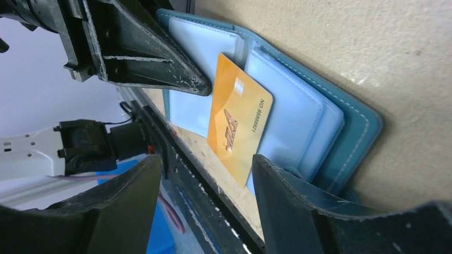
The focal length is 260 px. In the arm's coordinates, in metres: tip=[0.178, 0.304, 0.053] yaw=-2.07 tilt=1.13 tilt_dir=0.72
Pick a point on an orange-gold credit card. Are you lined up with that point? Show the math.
Orange-gold credit card: pixel (239, 119)
Spot straight below the gripper: (253, 146)
Offset right in the picture ≈ -0.015 m
Offset up in the picture ≈ 0.012 m
Picture right, in the arm's axes = (cos(yaw), sin(yaw)) = (cos(-2.07), sin(-2.07)) = (-0.479, -0.878)
Picture up, in the arm's axes = (-sin(yaw), cos(yaw)) = (0.878, -0.479)
Move = offset right · picture right + offset up · picture up = -0.015 · (-0.479, -0.878) + 0.012 · (0.878, -0.479) = (0.018, 0.007) m
New position = tip + move = (0.178, 0.304) + (0.018, 0.007) = (0.196, 0.311) m
Length of the move = √(0.018² + 0.007²) = 0.019 m
Lined up (within 0.02 m)? 0.019 < 0.02, so yes
